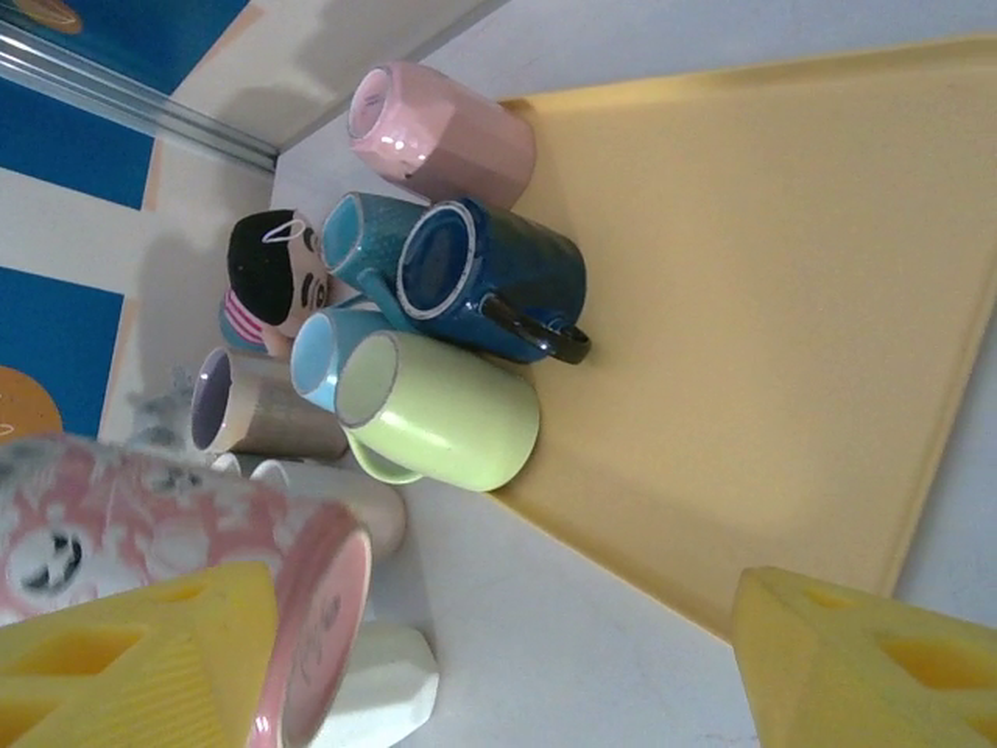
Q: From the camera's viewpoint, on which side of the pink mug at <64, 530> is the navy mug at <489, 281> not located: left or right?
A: Left.
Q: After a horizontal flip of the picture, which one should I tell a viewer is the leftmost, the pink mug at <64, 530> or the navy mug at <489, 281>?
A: The navy mug.
